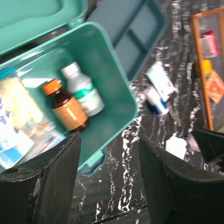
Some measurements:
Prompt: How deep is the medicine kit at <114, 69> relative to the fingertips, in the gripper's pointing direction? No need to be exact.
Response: 0.16m.

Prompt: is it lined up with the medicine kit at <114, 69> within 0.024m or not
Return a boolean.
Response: False

